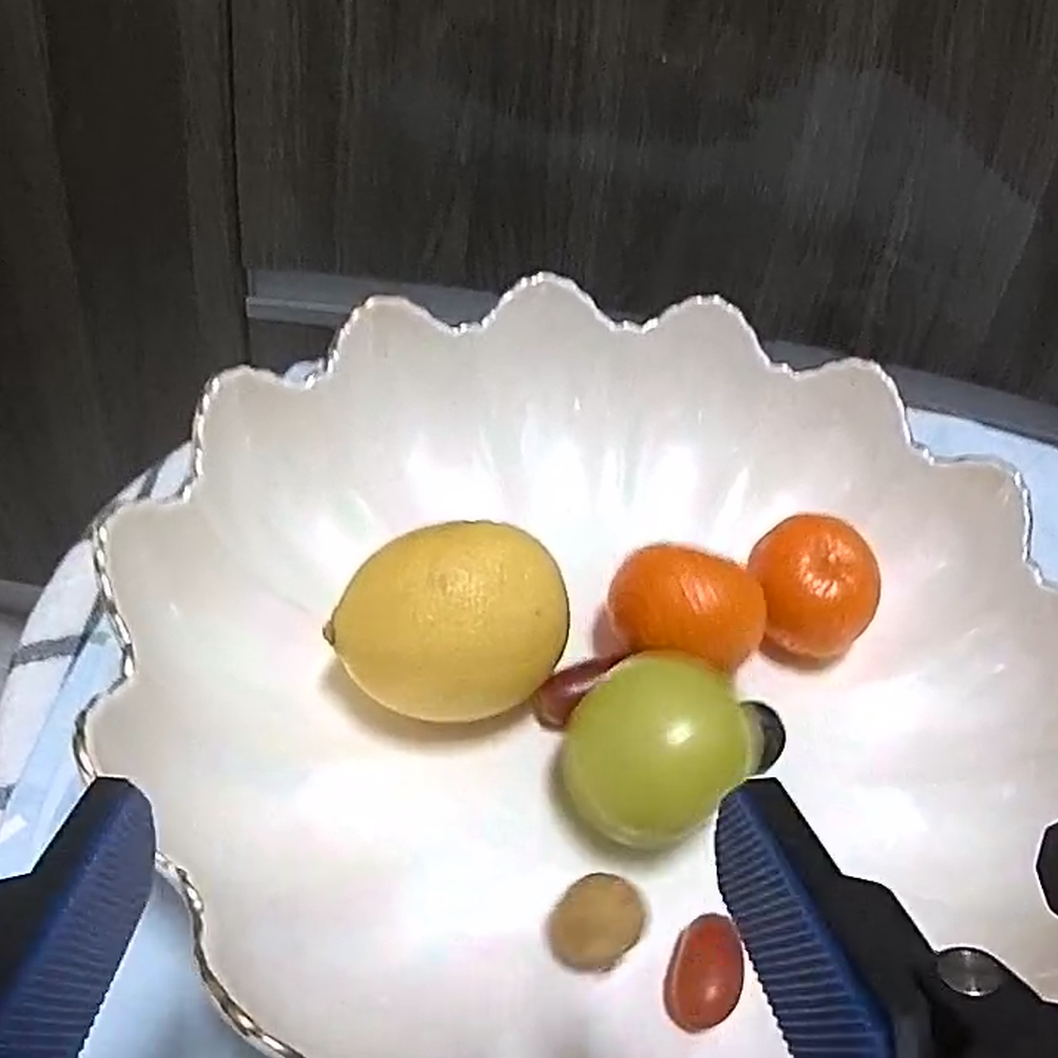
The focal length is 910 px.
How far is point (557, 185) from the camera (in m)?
0.470
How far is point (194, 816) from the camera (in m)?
0.189
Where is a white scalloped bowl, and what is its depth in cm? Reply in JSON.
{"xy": [367, 872], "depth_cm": 21.8}
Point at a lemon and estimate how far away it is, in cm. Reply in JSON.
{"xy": [448, 624], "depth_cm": 22.0}
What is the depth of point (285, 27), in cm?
41.9
